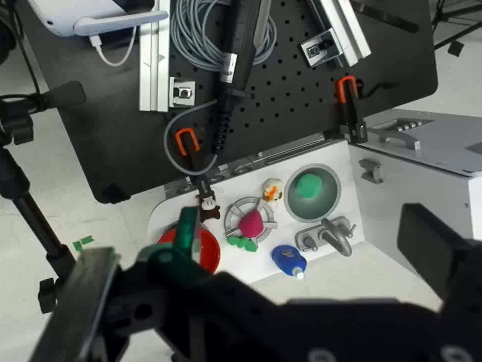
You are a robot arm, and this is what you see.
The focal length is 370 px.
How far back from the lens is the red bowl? Around 91.3 cm.
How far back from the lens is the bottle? Around 95.5 cm.
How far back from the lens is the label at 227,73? Around 49.9 cm.
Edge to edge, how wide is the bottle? I'd say 6.5 cm.
